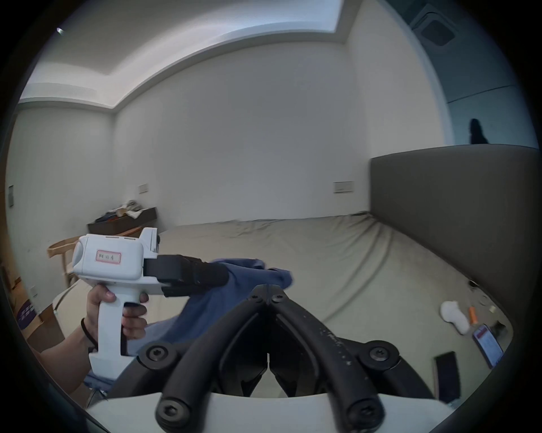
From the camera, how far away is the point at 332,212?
1.356m

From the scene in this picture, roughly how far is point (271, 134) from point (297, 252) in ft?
3.364

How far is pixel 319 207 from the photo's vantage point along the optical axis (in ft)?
4.473

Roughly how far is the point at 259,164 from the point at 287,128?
39.8cm

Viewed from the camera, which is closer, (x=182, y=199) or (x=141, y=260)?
(x=141, y=260)

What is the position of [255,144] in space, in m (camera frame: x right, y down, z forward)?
(-0.133, -0.634, 1.308)

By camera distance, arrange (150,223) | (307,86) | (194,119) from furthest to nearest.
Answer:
(150,223), (194,119), (307,86)

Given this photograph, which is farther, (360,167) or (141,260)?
(360,167)

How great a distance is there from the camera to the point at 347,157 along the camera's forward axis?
48.14 inches

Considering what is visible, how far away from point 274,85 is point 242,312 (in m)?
1.648

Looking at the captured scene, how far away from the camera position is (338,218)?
4.149ft

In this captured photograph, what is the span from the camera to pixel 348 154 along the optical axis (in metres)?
1.214

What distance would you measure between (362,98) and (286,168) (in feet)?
3.335

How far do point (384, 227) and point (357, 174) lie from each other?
1.777 feet

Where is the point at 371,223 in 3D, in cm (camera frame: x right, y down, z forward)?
(74.6, 4.8, 104.6)

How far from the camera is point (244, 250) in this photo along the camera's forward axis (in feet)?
2.869

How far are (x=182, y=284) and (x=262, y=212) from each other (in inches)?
51.00

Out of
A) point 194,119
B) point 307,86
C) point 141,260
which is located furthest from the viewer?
point 194,119

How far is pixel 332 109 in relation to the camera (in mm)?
1134

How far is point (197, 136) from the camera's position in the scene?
52.90 inches

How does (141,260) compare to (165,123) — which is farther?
(165,123)

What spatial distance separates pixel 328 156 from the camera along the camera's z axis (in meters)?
1.250

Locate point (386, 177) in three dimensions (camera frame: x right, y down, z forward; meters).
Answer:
(0.824, -0.283, 0.928)
